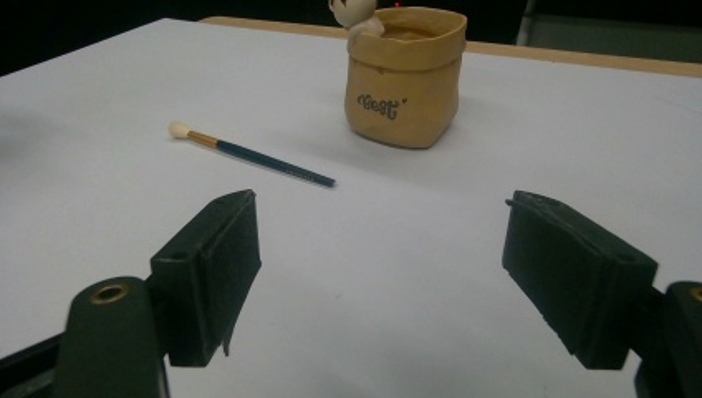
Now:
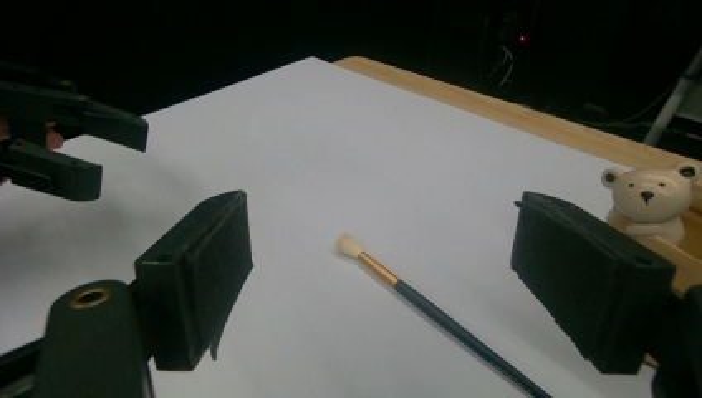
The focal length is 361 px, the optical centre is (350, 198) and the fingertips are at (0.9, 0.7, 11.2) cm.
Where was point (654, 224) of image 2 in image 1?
[359, 23]
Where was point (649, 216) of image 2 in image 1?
[352, 16]
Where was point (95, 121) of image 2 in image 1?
out of view
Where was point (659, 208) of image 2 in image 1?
[354, 7]
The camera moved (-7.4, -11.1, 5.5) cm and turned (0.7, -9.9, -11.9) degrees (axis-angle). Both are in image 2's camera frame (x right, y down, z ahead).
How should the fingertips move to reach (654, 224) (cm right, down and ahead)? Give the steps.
In image 1: (359, 23)
Lens distortion: small
With the camera's turn undone = (359, 23) rotated by (-0.7, 9.9, 11.9) degrees = (458, 36)
Shift in x = 458 - 654 = -196 px
Pixels from centre = 458 - 350 = 108 px
Depth = (focal length * move right - pixels from centre * move ahead) / shift = (361 * (-7.4) - 108 * 5.5) / (-196) = (-2671.4 - 594) / (-196) = -3265.4 / (-196) = 16.7 cm
Right of the camera ≈ 14.3 cm
Down from the camera ≈ 1.2 cm
Offset = (right, down, depth) - fingertips = (14.3, 1.2, 16.7) - (0.9, 0.7, 11.2) = (13.4, 0.5, 5.5) cm
Would the fingertips close on that exact spot? no
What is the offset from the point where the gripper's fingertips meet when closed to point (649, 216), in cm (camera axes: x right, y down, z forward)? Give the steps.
In image 1: (352, 16)
Lens distortion: small
With the camera's turn undone = (352, 16) rotated by (-0.7, 9.9, 11.9) degrees = (453, 28)
Shift in x = 453 - 649 = -196 px
Pixels from centre = 453 - 350 = 103 px
Depth = (focal length * move right - pixels from centre * move ahead) / shift = (361 * (-7.4) - 103 * 5.5) / (-196) = (-2671.4 - 566.5) / (-196) = -3237.9 / (-196) = 16.5 cm
Right of the camera = (x - centre x) * depth / focal length = (649 - 350) * 16.5 / 361 = 13.7 cm
Down from the camera = (y - centre y) * depth / focal length = (216 - 198) * 16.5 / 361 = 0.8 cm
Offset = (right, down, depth) - fingertips = (13.7, 0.8, 16.5) - (0.9, 0.7, 11.2) = (12.8, 0.1, 5.3) cm
Would the fingertips close on that exact spot? no
